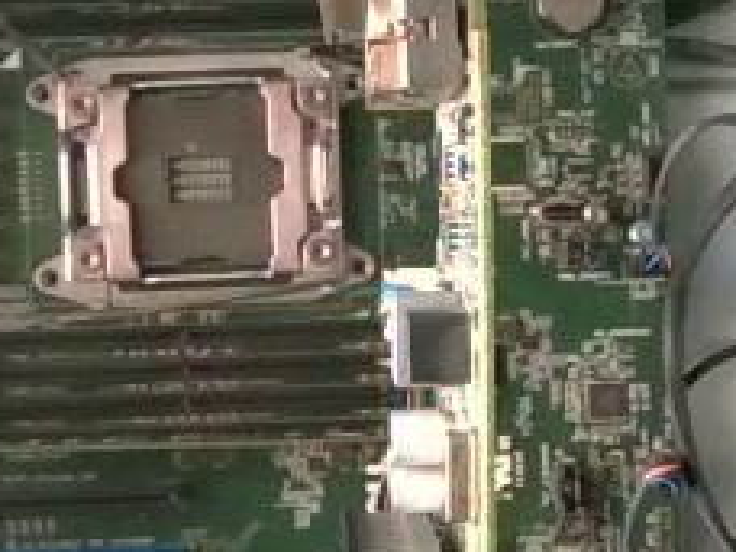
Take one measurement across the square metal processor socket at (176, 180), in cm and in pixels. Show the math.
Actual size ≈ 8.3 cm
Edge pixels: (62, 185), (340, 175)
Apparent size = √((340 − 62)² + (185 − 175)²) = 278 px
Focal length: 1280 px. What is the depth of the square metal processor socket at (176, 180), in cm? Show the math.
Distance = focal length × actual size ÷ apparent size = 1280 × 8.3 ÷ 278 = 38.2 cm
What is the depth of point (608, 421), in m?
0.394
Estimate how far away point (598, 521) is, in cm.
39.5
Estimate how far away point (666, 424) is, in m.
0.395
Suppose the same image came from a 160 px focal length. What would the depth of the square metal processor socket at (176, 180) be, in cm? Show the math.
Distance = focal length × actual size ÷ apparent size = 160 × 8.3 ÷ 278 = 4.8 cm
